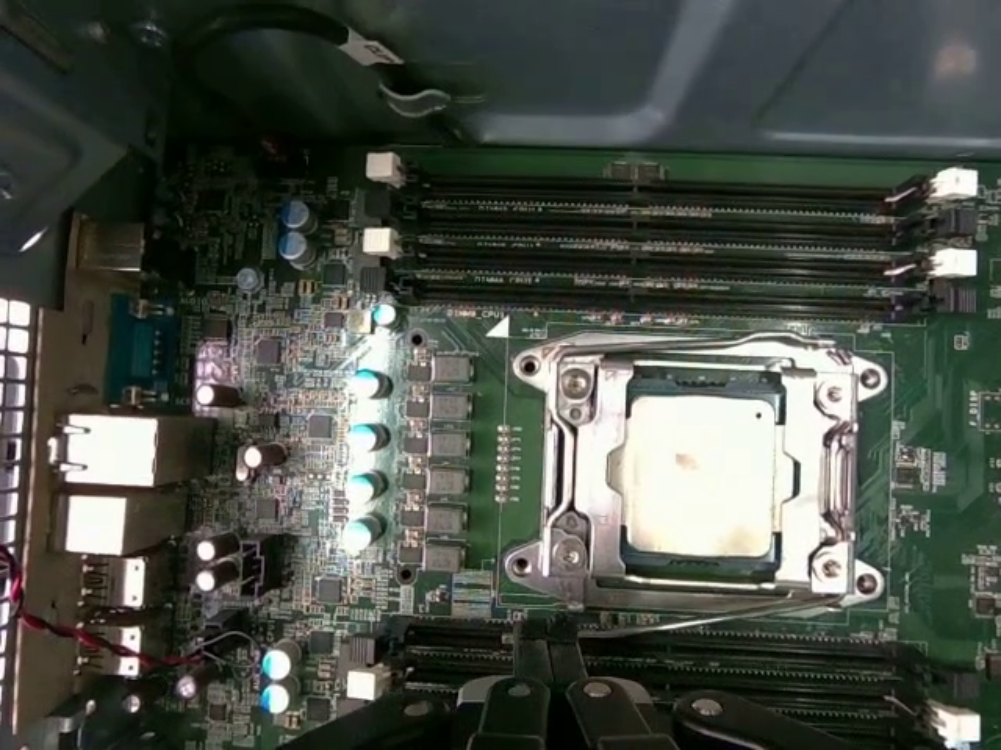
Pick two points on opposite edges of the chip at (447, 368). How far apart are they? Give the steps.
Actual size ≈ 1.1 cm
Edge pixels: (432, 368), (471, 368)
Apparent size = 471 - 432 = 39 px
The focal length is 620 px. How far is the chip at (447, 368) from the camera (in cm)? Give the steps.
Distance = focal length * actual size / apparent size = 620 * 1.1 / 39 = 17.5 cm
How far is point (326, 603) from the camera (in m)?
0.174
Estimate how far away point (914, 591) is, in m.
0.168
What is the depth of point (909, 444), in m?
0.169
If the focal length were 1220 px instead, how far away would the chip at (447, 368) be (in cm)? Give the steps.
Distance = focal length * actual size / apparent size = 1220 * 1.1 / 39 = 34.4 cm
